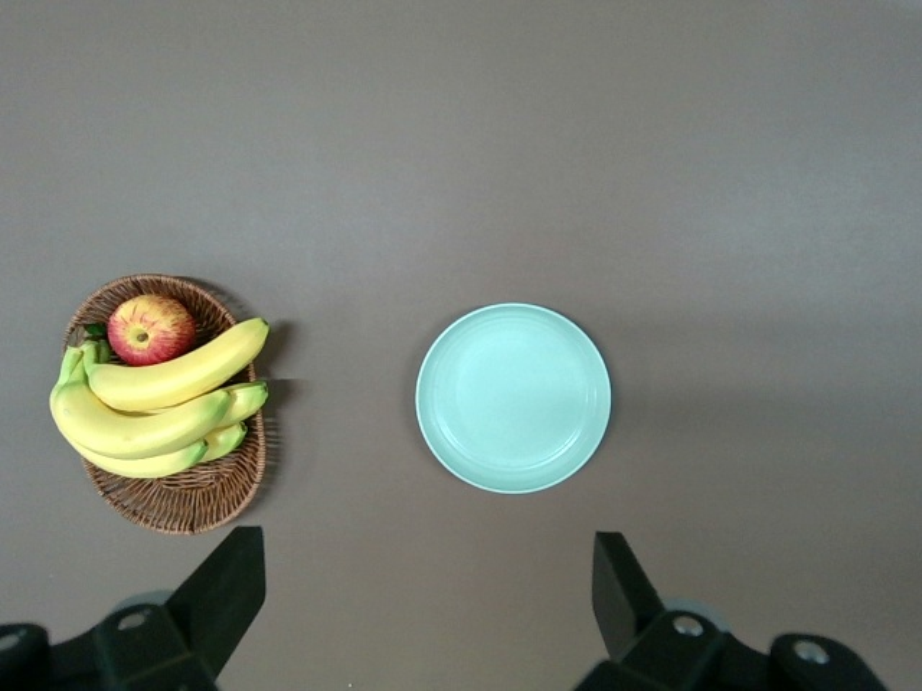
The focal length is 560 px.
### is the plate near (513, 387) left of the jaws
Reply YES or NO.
NO

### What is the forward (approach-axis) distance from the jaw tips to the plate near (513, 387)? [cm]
42.5 cm

